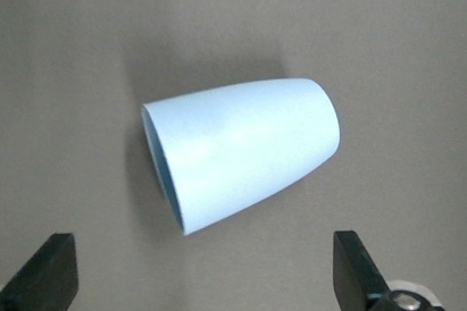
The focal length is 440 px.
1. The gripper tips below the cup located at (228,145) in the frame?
Yes.
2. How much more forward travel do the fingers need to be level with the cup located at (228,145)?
About 70 mm.
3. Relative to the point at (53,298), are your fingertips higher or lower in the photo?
Higher.
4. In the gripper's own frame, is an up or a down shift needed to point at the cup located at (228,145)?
Up.
